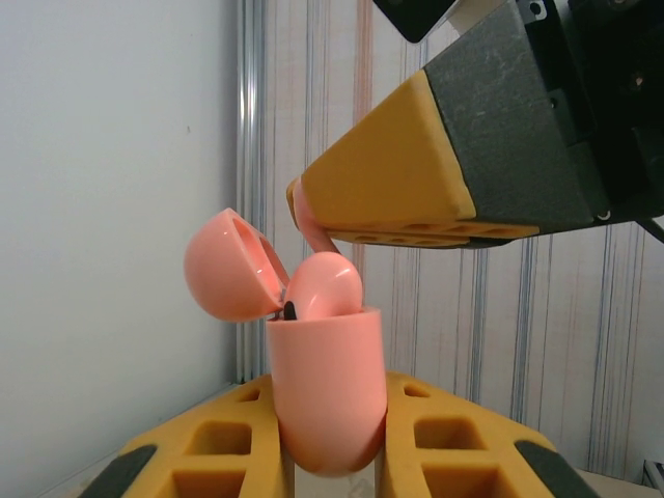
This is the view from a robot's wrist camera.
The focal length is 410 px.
Q: The surface at (317, 270) to the surface at (39, 277), how far? [inches] Digits only.
A: 25
Q: Camera-to-pink case at pixel (324, 406) range? [inches] Digits only.
A: 3
Q: Report the depth value at the surface at (150, 399). [inches] Digits only.
A: 30
